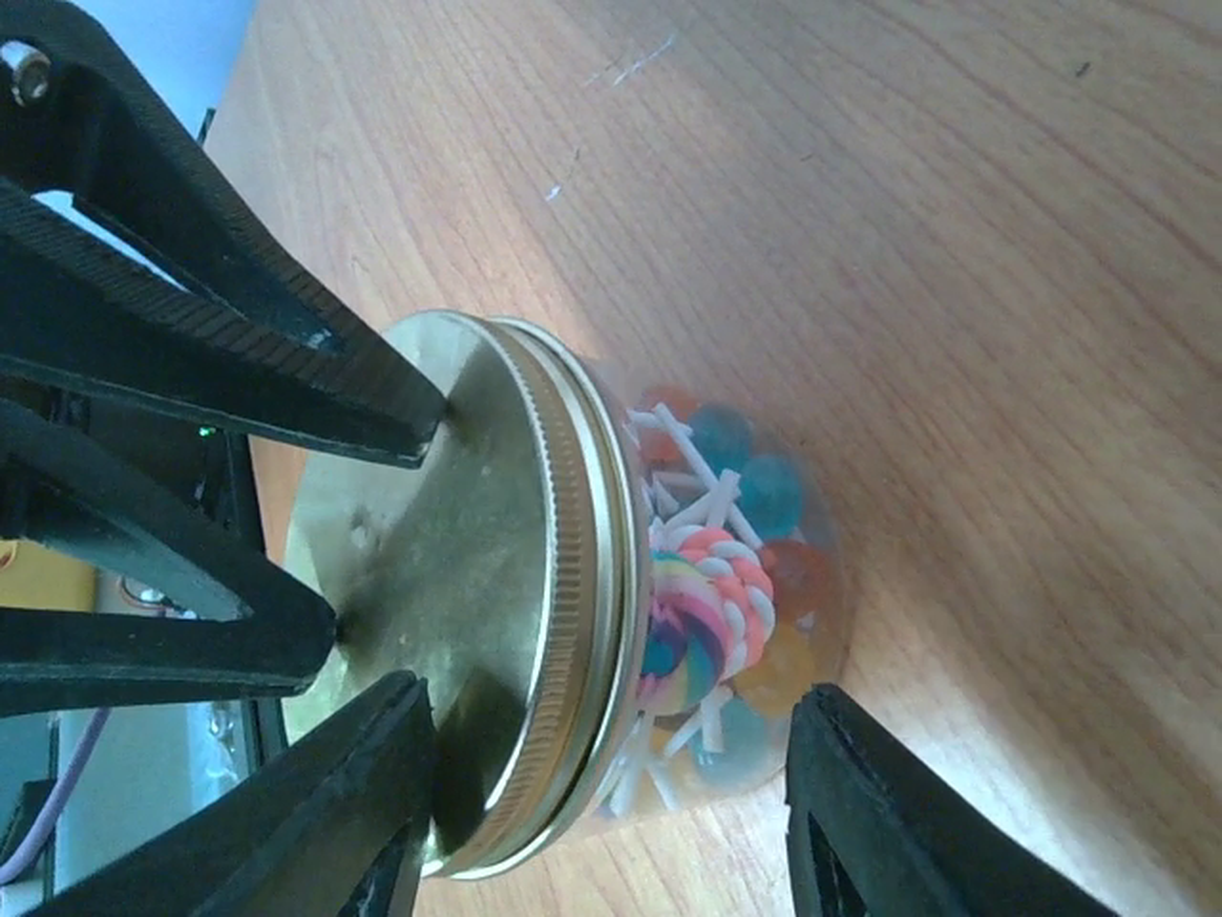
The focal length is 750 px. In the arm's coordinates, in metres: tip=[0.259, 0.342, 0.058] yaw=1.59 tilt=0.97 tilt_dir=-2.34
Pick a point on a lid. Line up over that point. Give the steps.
Lid: at (482, 572)
Spot straight below the gripper: (620, 722)
Gap right in the image ≈ -0.011 m
Gap up in the image ≈ 0.019 m
Image right, in the arm's axes = (cos(yaw), sin(yaw)) = (cos(1.59), sin(1.59)) = (-0.019, 1.000)
Image up, in the arm's axes = (-sin(yaw), cos(yaw)) = (-1.000, -0.019)
Move = gap right · image right + gap up · image up = -0.011 · (-0.019, 1.000) + 0.019 · (-1.000, -0.019) = (-0.019, -0.011) m
New position = tip + move = (0.259, 0.342) + (-0.019, -0.011) = (0.240, 0.331) m
Length of the move = √((-0.019)² + (-0.011)²) = 0.022 m
Lined up to begin with (within 0.02 m)? 0.022 ≥ 0.02, so no
